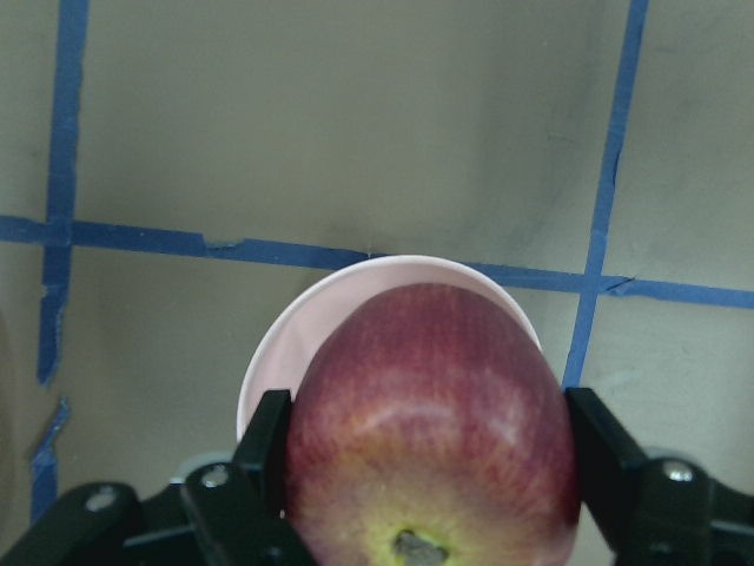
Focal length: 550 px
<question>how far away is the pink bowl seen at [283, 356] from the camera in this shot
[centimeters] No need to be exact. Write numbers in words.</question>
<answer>Nineteen centimetres</answer>
